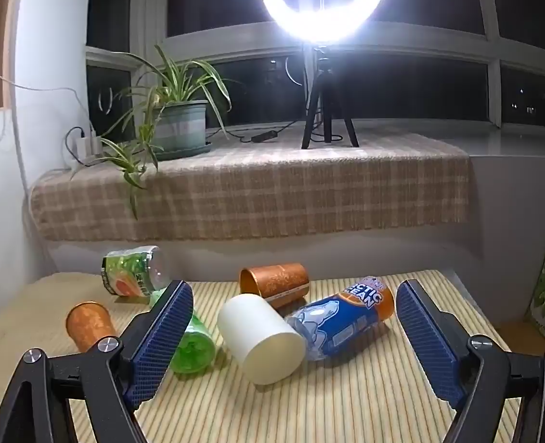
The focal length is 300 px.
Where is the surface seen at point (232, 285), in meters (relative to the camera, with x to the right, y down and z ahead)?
(-0.067, 0.107, 0.482)

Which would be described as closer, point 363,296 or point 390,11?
point 363,296

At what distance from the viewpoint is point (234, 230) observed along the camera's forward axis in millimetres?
504

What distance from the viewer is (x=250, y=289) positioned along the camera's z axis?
1.396ft

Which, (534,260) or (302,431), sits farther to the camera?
(534,260)

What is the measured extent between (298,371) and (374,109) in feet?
3.634

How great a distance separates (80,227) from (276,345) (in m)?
0.496

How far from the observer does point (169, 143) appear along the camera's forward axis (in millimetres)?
577

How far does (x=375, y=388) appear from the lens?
26.5 cm

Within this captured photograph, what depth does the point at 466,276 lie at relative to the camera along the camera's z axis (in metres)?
0.514

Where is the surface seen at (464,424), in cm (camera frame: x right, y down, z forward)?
(4.0, 4.5, 4.2)

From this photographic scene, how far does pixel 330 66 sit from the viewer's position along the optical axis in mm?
493

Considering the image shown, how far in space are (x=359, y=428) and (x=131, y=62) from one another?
4.251ft

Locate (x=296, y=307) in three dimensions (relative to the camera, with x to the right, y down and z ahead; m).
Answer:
(0.034, 0.125, 0.415)

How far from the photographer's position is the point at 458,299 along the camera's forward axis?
1.199 feet

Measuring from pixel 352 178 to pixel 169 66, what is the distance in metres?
0.453

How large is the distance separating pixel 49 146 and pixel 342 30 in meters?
0.741

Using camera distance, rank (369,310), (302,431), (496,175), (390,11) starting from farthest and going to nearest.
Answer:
(390,11) > (496,175) > (369,310) > (302,431)

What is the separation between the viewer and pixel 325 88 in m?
0.506

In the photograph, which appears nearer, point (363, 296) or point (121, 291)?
point (363, 296)

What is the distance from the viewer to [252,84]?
3.726 feet

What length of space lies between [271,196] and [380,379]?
316mm

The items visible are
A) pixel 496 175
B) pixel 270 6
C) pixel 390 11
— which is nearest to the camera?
pixel 496 175
